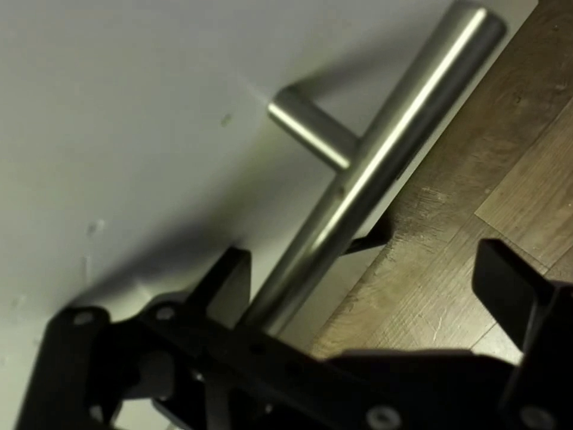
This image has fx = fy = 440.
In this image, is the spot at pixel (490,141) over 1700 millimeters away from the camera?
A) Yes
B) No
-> B
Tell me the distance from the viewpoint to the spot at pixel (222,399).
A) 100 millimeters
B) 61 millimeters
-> A
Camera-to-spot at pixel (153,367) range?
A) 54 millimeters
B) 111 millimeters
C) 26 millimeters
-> B
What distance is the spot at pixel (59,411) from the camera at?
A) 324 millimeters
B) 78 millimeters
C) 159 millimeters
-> B
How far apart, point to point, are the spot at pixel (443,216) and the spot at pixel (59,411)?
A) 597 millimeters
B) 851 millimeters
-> B
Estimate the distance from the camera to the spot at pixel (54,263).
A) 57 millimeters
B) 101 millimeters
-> B
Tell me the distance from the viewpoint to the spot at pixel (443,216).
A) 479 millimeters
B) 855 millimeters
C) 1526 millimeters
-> B
